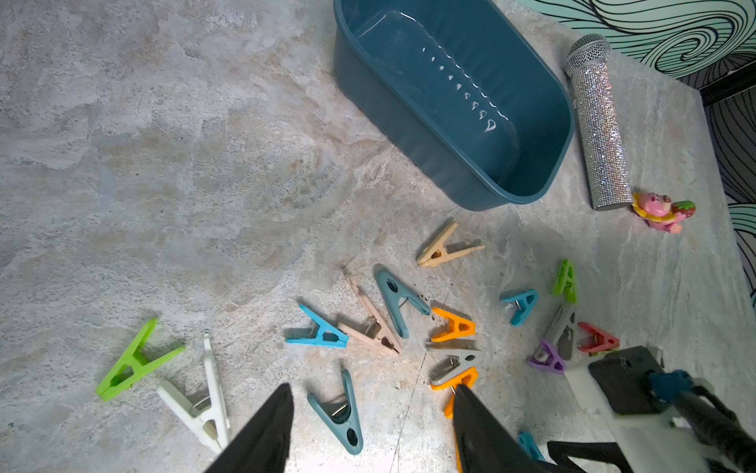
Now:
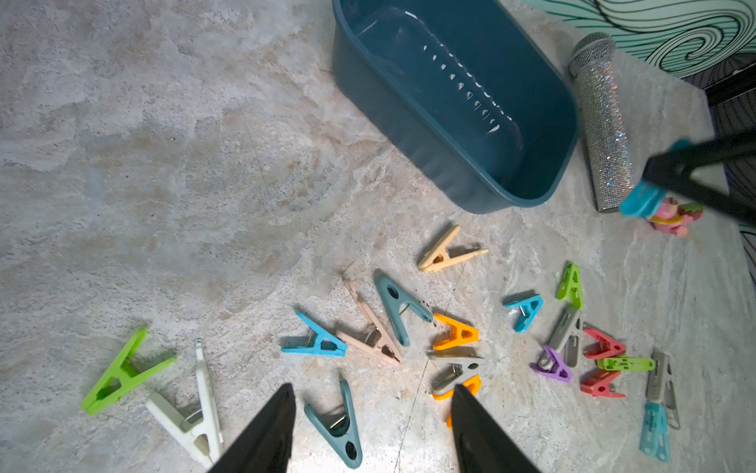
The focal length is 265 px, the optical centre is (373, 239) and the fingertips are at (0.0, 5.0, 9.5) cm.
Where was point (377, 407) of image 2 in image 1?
[377, 397]
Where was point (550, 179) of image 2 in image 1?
[545, 177]
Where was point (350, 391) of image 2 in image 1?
[351, 381]
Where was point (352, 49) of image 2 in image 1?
[352, 51]
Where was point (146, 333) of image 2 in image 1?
[156, 324]
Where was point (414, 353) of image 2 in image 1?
[413, 345]
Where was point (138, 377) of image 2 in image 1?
[149, 365]
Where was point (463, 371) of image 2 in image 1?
[460, 363]
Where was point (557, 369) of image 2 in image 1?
[552, 362]
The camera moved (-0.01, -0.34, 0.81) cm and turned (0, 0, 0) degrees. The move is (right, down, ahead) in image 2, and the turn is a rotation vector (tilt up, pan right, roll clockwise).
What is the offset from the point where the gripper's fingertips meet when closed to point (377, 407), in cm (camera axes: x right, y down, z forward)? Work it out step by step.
In image 1: (377, 397)
Lens distortion: small
Without the rotation = (377, 397) rotated by (0, 0, 0) degrees = (377, 397)
Disparity in y = 397 - 407 = -10 px
Pixels from centre = 397 - 239 = 158 px
Depth = (focal length * move down - pixels from centre * move ahead) / disparity = (265 * (-0.34) - 158 * 0.81) / (-10) = (-90.1 - 127.98) / (-10) = -218.08 / (-10) = 21.8 cm
Right of the camera: about 0.4 cm
Down from the camera: about 12.9 cm
From the fingertips = (right, down, depth) - fingertips = (0.4, 12.9, 21.8) - (0.0, 5.0, 9.5) = (0.4, 7.9, 12.3) cm
Is that point where the fingertips would close? no
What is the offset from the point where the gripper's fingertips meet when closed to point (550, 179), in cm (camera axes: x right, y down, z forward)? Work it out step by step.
In image 1: (545, 177)
Lens distortion: small
Without the rotation = (545, 177) rotated by (0, 0, 0) degrees = (545, 177)
Disparity in x = 545 - 550 = -5 px, too small to triangulate
Estimated depth: about 24.2 cm
Right of the camera: about 16.2 cm
Down from the camera: about -5.2 cm
From the fingertips = (right, down, depth) - fingertips = (16.2, -5.2, 24.2) - (0.0, 5.0, 9.5) = (16.2, -10.2, 14.7) cm
Is that point where the fingertips would close? no
